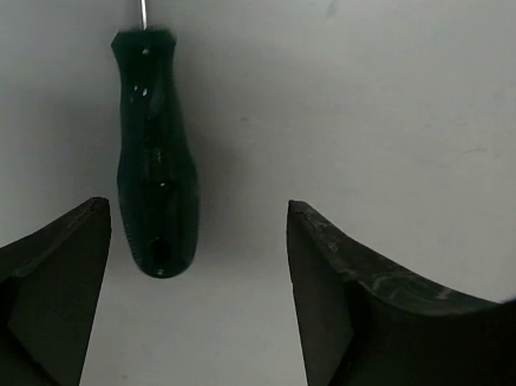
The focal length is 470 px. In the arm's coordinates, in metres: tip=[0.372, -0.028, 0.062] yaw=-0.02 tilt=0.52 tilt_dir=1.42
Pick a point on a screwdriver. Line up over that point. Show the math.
Screwdriver: at (154, 158)
Where the gripper would land: (194, 175)
Offset right in the image ≈ -0.014 m
Offset up in the image ≈ 0.010 m
Image right, in the arm's axes = (cos(yaw), sin(yaw)) = (cos(-0.02), sin(-0.02)) = (1.000, -0.020)
Image up, in the arm's axes = (-sin(yaw), cos(yaw)) = (0.020, 1.000)
Move = offset right · image right + offset up · image up = -0.014 · (1.000, -0.020) + 0.010 · (0.020, 1.000) = (-0.014, 0.010) m
Target = tip + move = (0.372, -0.028) + (-0.014, 0.010) = (0.358, -0.018) m
Distance to move = √((-0.014)² + 0.010²) = 0.017 m
Lined up before moving (within 0.02 m)? 0.017 < 0.02, so yes
